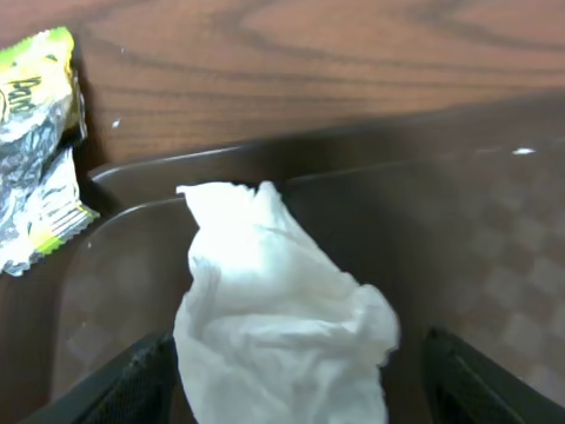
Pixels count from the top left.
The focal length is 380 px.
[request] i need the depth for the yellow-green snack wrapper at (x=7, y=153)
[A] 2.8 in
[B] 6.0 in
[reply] B
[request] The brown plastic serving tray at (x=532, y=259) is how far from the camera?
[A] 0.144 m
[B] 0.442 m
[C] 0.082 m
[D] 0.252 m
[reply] A
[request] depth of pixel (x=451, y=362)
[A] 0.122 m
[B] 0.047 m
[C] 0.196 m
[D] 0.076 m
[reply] D
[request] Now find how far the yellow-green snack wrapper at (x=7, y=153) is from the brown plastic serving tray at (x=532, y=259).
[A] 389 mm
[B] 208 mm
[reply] B
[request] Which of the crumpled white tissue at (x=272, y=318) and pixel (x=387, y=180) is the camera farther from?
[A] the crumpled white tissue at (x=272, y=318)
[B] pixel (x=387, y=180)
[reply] B
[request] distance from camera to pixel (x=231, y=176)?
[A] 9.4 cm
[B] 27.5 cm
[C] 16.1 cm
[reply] C
